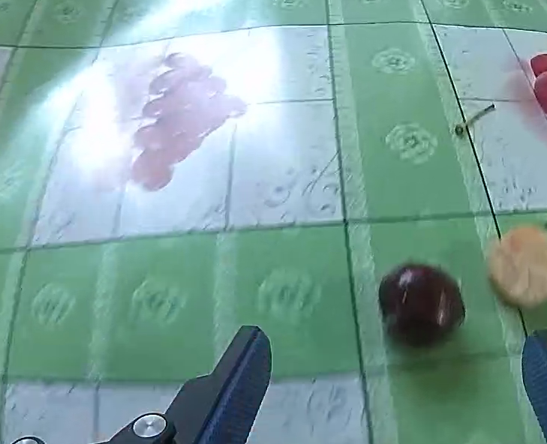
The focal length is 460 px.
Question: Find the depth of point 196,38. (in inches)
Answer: 10.0 inches

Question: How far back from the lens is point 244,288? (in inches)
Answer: 6.6 inches

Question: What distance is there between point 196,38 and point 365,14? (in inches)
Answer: 4.0 inches

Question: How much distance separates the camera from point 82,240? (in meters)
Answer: 0.188 meters

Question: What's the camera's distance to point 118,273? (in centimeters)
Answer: 17.7 centimeters

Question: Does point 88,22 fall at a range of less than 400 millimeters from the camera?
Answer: yep

